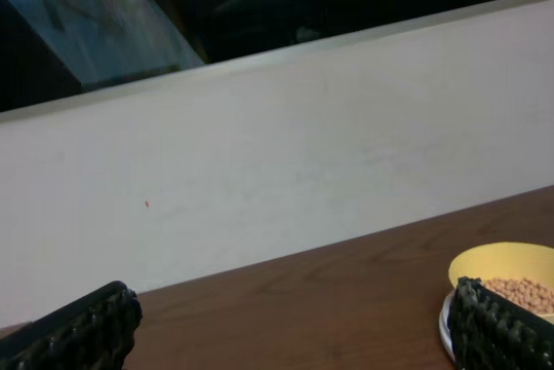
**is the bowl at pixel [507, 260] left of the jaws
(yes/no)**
no

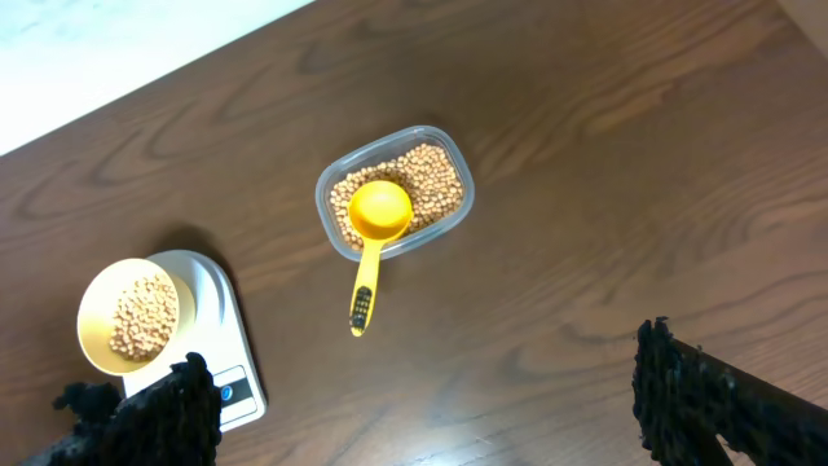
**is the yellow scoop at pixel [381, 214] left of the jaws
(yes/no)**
yes

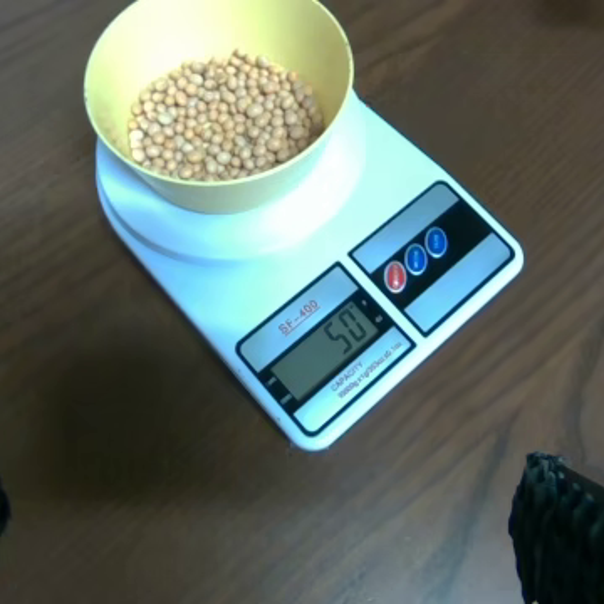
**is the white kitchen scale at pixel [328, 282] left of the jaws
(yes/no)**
no

